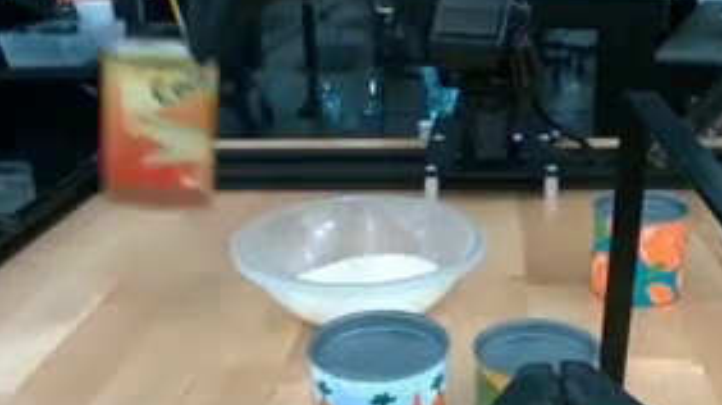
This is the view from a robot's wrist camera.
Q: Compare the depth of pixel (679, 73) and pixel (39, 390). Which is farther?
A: pixel (679, 73)
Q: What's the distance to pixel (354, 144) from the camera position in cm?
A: 85.3 centimetres
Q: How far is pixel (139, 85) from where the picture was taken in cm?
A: 52.9 centimetres
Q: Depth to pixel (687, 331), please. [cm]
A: 47.4 centimetres
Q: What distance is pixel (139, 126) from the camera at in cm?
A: 53.3 centimetres
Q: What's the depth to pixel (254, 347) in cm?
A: 49.8 centimetres
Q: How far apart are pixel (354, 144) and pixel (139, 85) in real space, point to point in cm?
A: 34.9 centimetres
